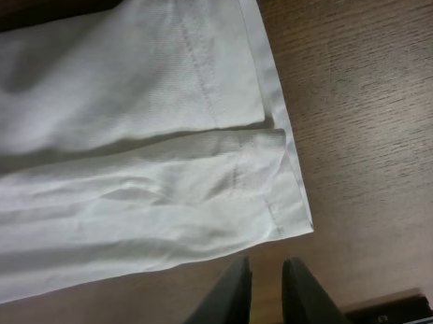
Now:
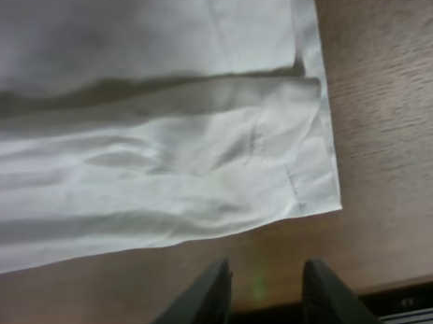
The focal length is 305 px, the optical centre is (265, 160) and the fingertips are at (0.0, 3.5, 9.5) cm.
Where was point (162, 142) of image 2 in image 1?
[164, 180]
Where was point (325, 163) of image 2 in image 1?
[296, 193]
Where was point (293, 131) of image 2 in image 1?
[266, 168]
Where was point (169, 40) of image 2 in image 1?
[171, 108]
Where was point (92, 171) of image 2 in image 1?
[104, 204]
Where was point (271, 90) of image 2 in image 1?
[248, 139]
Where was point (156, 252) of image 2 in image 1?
[153, 276]
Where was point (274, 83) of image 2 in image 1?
[250, 134]
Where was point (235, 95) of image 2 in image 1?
[220, 144]
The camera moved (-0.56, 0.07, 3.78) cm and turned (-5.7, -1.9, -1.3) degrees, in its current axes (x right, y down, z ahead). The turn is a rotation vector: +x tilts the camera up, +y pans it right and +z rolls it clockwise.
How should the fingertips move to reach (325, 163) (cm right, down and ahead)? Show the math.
Same point in image 1: (296, 193)
Lens distortion: small
Without the rotation = (296, 193) rotated by (5.7, 1.9, 1.3) degrees = (306, 163)
Shift in x = 306 − 325 = -19 px
Pixels from centre = 306 − 265 = 41 px
Depth = (focal length × move right − pixels from centre × move ahead) ÷ shift = (305 × (-0.56) − 41 × 3.78) ÷ (-19) = (-170.8 − 154.98) ÷ (-19) = -325.78 ÷ (-19) = 17.1 cm
Right of the camera = (x − centre x) × depth ÷ focal length = (325 − 265) × 17.1 ÷ 305 = 3.4 cm
Down from the camera = (y − centre y) × depth ÷ focal length = (163 − 160) × 17.1 ÷ 305 = 0.2 cm
From the fingertips = (right, down, depth) − fingertips = (3.4, 0.2, 17.1) − (0.0, 3.5, 9.5) = (3.4, -3.3, 7.6) cm
Between the fingers? no
